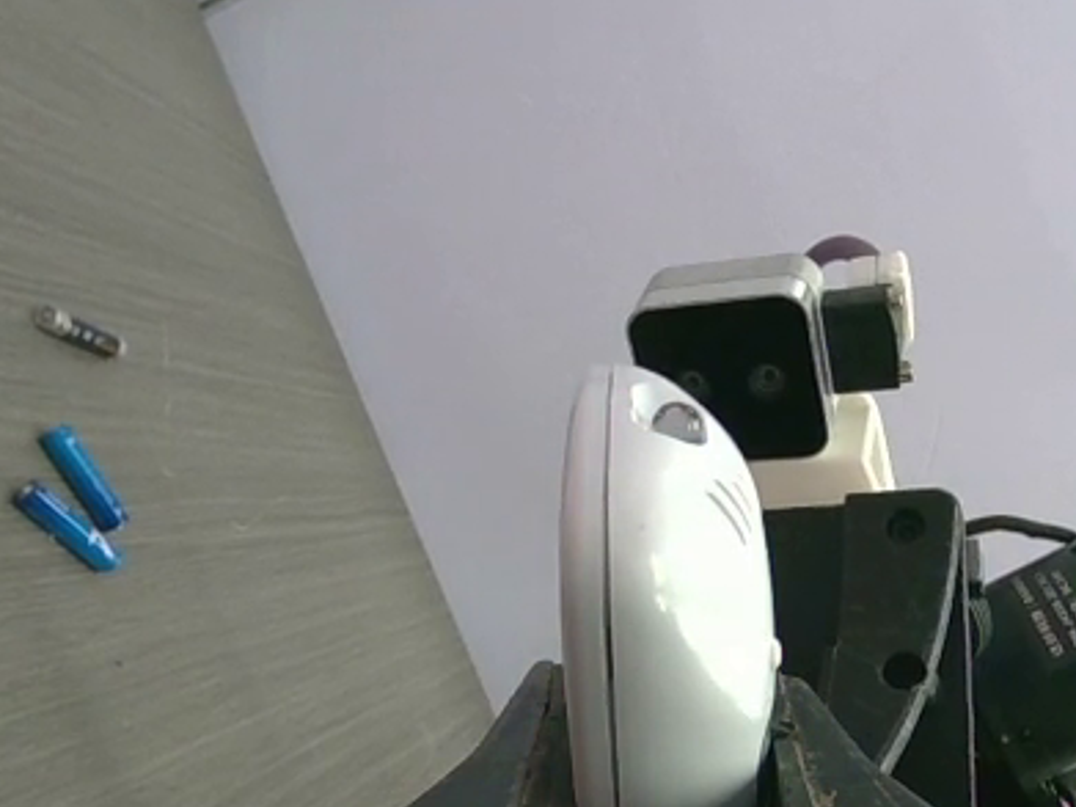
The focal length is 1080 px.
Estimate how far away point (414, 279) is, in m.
0.779
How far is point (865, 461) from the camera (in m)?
0.247
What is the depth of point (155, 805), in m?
0.381
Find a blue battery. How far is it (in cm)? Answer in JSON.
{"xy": [59, 442], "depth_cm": 40.1}
